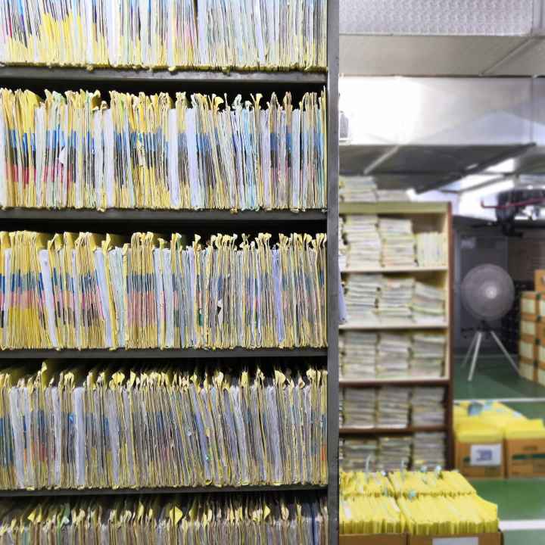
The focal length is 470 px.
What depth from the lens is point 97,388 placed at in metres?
1.44

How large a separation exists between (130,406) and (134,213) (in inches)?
23.6

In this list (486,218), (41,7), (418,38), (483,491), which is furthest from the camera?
(486,218)

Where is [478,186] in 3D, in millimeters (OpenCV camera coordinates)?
(3073, -1280, 6945)

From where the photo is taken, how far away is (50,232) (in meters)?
1.74

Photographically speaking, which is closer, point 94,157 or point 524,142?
point 94,157

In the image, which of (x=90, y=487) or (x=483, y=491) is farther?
(x=483, y=491)

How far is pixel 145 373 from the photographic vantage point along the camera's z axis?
149cm

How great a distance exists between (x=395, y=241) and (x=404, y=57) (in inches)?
58.9

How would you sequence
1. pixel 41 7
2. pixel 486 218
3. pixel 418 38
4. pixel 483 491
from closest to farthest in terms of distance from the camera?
pixel 41 7 < pixel 418 38 < pixel 483 491 < pixel 486 218

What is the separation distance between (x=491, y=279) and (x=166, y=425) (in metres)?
5.01

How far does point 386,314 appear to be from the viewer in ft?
12.2

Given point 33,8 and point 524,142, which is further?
point 524,142

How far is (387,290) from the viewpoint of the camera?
371 centimetres

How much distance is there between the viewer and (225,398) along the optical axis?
1.46 metres

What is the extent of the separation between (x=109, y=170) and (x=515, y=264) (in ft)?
26.6

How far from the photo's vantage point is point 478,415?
168 inches

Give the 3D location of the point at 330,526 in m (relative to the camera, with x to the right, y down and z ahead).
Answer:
(0.18, 0.80, 1.47)

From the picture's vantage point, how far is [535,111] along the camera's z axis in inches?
156

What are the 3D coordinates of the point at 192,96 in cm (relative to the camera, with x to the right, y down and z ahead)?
(-24, -53, 141)

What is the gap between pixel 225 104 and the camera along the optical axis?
157 cm

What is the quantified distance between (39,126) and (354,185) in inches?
109

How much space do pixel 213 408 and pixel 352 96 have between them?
3.11 metres
